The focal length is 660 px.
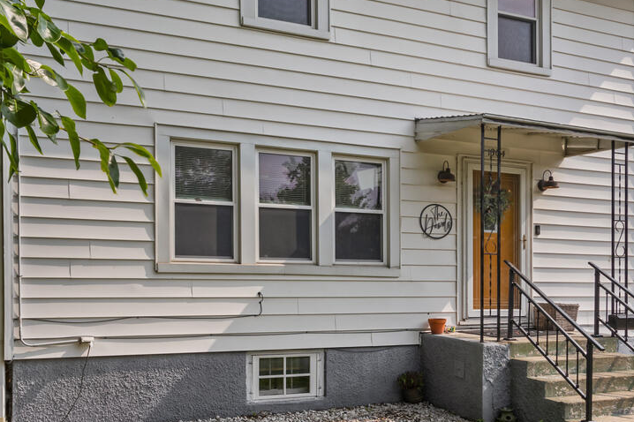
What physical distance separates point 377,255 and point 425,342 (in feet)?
3.72

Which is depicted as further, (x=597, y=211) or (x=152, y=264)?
(x=597, y=211)

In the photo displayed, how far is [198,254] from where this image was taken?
6.97m

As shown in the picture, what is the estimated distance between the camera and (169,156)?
22.2ft

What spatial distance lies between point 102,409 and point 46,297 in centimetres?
120

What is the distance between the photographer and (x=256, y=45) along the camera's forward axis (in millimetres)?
7078

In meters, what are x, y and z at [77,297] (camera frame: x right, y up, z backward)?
(-2.26, -0.81, -6.51)

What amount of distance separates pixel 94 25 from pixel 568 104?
5.87 m

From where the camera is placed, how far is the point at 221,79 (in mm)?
6946

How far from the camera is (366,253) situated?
25.2 feet

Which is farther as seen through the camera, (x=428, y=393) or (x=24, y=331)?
(x=428, y=393)

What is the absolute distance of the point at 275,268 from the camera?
716cm

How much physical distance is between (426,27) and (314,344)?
12.9 ft

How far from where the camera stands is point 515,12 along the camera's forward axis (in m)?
8.34

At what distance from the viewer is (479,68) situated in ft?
26.5

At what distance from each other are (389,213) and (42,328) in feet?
12.3

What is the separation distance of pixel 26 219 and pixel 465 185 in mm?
4807

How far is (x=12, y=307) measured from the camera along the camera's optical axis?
6.32 m

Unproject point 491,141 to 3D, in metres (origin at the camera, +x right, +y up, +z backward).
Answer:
(2.14, 0.85, -7.94)

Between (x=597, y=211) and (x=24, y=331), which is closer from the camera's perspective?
(x=24, y=331)

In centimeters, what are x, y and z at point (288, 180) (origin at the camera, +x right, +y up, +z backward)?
(-30, 35, -736)
